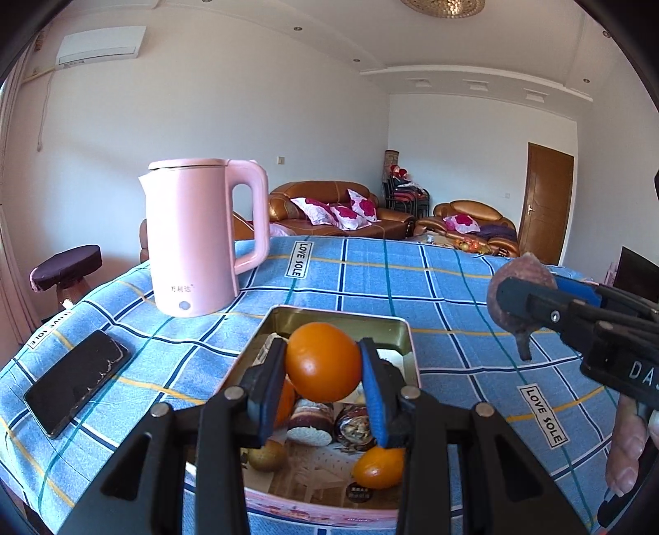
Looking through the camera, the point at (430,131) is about 3533 mm away.
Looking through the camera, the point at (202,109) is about 1700 mm away.
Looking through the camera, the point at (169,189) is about 259 mm away.
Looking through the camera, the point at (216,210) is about 304 mm away.
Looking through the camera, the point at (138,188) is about 1543 mm away.
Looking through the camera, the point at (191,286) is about 306 mm away.
